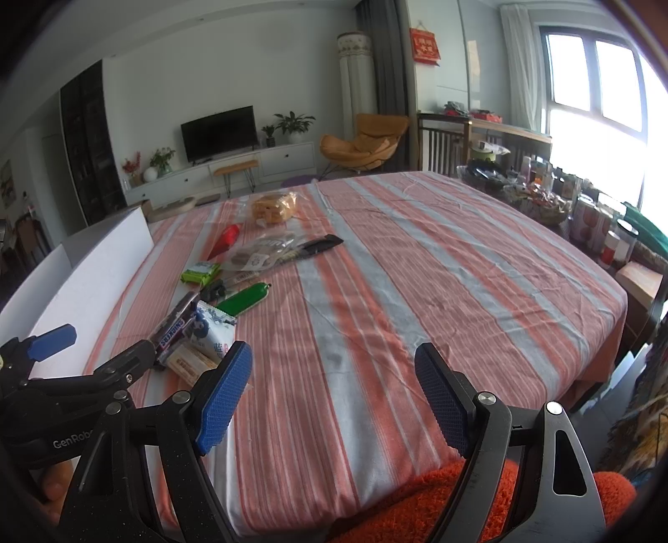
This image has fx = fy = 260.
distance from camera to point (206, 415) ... 7 centimetres.
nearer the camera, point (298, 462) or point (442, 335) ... Point (298, 462).
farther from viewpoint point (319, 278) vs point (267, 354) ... Point (319, 278).
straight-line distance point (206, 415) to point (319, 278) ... 27 centimetres.
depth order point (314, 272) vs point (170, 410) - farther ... Point (314, 272).
